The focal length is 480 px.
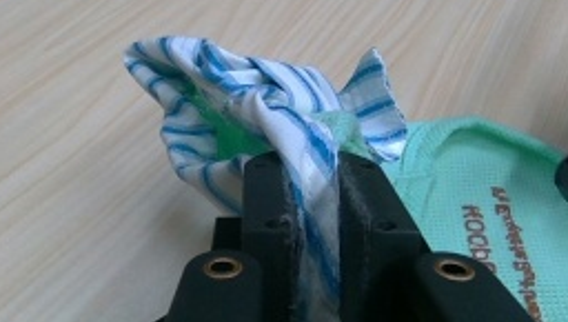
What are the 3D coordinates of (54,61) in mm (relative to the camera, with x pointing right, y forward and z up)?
(-134, 275, 58)

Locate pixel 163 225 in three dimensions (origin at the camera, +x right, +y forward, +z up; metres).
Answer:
(-0.056, 0.220, -0.030)

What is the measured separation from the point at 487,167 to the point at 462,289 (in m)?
0.215

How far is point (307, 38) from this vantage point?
0.314 metres

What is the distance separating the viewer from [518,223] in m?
0.245

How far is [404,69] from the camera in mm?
306

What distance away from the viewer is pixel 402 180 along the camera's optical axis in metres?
0.252

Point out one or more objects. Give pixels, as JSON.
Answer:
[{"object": "blue striped fabric", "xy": [267, 114]}]

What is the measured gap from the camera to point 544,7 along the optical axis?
36.8cm

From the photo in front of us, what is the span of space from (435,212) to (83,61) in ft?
0.702

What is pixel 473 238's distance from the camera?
0.236 meters

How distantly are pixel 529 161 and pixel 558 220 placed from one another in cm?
3.7

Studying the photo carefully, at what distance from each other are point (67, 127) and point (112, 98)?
0.029 m

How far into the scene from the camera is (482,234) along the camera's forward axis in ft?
0.783

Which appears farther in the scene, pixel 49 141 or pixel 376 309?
pixel 49 141

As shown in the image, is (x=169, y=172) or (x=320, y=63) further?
(x=320, y=63)

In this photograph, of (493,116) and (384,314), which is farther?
(493,116)

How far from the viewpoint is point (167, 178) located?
0.773 feet
